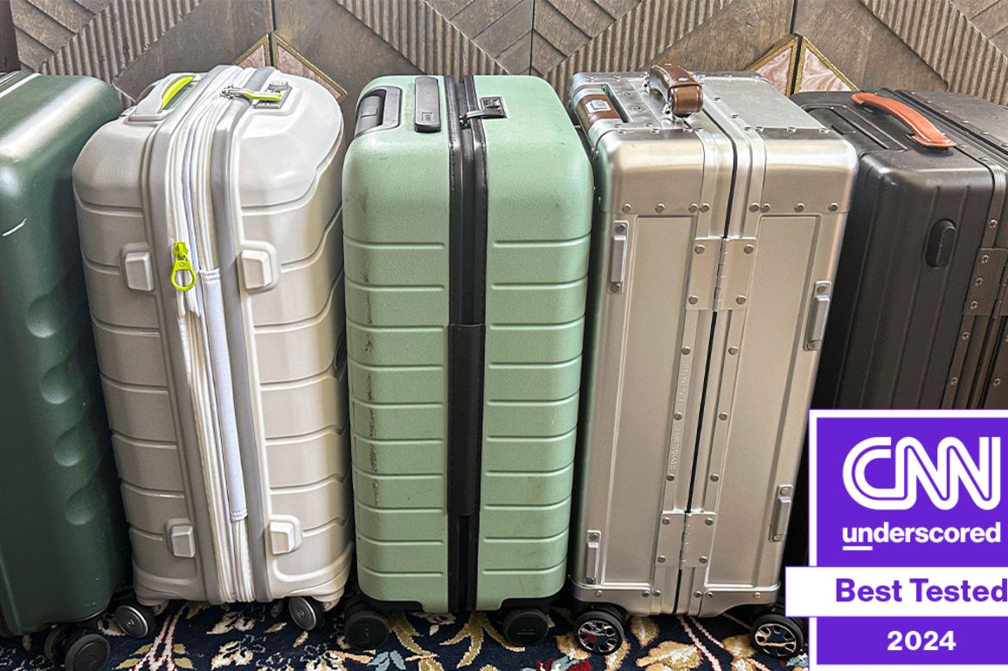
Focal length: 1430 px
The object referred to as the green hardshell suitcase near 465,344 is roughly fifty-one centimetres long.
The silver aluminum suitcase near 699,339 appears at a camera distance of one hundred thirty-seven centimetres.
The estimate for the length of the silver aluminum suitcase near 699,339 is fifty-one centimetres.
